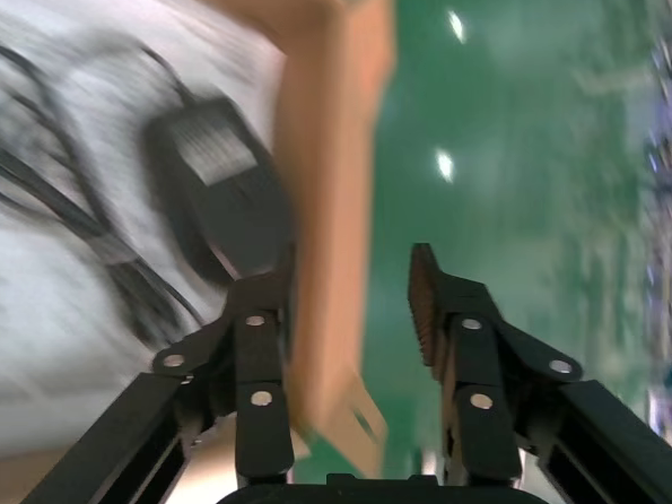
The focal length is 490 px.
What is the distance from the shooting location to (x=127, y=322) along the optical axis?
22.1 cm

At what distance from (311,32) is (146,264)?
153 mm

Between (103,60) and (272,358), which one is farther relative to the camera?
(103,60)

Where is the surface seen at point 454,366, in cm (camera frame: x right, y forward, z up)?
(2.4, 10.0, -2.3)

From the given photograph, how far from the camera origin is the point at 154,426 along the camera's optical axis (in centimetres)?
8.6

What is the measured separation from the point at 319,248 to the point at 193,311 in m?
0.071

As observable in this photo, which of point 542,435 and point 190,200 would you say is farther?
point 190,200

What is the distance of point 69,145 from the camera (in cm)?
20.4

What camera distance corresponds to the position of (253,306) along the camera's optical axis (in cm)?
11.9

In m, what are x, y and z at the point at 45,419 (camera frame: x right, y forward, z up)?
(-0.118, 0.198, -0.068)

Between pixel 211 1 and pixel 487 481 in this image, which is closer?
pixel 487 481

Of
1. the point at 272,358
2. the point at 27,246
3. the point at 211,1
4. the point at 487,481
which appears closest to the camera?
the point at 487,481

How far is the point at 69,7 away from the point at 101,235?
0.097 meters

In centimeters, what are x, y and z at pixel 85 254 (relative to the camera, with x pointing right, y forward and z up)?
(-10.7, 20.8, -0.1)

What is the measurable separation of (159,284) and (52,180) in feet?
0.211

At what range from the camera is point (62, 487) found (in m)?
0.072

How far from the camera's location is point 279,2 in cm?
25.8

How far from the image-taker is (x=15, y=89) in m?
0.190

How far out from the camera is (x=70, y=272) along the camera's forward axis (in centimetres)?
20.4

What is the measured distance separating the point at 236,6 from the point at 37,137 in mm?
125

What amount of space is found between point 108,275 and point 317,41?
16.2 cm

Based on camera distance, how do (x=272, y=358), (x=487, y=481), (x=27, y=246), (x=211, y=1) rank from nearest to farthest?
(x=487, y=481) → (x=272, y=358) → (x=27, y=246) → (x=211, y=1)

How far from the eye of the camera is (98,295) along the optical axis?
0.696ft
